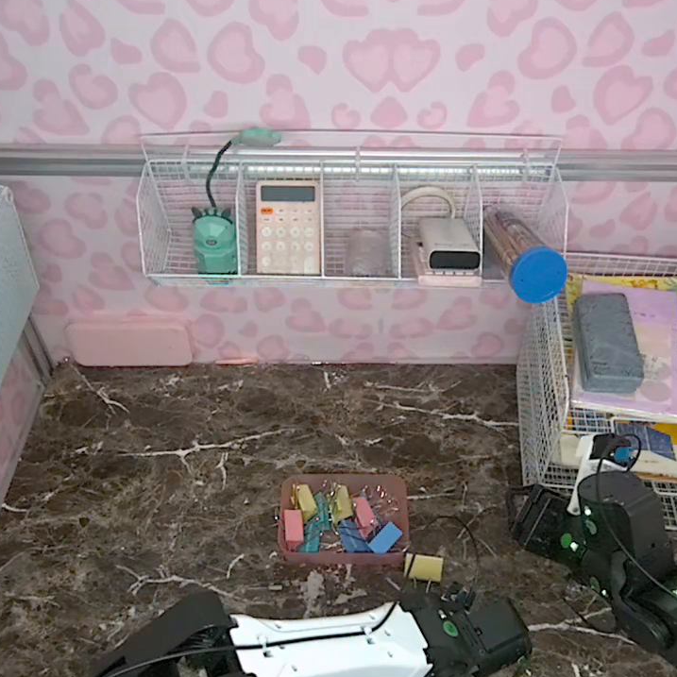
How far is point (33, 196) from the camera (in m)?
1.03
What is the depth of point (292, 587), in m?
0.97
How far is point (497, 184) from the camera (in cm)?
97.8
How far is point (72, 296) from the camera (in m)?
1.16
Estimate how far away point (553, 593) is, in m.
0.95
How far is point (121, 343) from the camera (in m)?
1.20
